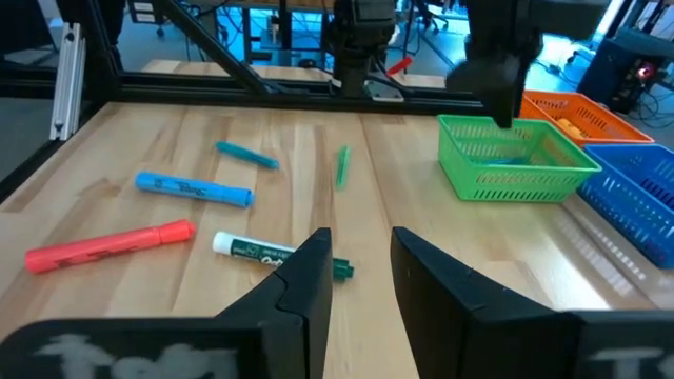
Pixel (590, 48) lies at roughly 129.6 inches from the camera.
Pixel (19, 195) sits 12.9 inches from the camera.
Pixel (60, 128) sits 16.1 inches from the camera.
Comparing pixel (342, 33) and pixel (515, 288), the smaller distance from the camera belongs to pixel (515, 288).
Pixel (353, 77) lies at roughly 20.3 inches from the camera.
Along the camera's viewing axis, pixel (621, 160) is 16.2 inches out.
